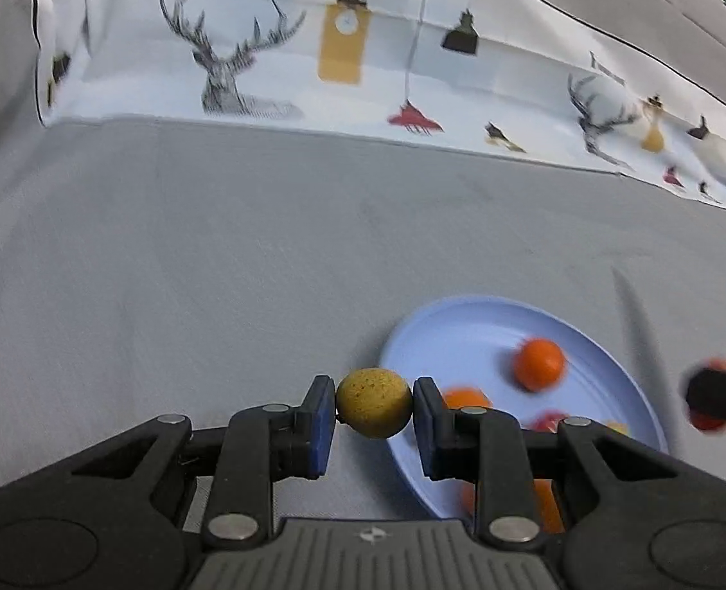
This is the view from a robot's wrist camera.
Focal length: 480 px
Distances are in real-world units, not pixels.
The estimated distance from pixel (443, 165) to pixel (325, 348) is 329 millimeters.
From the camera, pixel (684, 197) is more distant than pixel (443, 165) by 238 millimeters.
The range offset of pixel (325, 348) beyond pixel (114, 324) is 39 millimeters.
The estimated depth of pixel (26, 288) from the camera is 251 millimeters.
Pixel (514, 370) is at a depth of 307 millimeters.
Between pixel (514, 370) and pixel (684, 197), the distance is 755 millimeters.
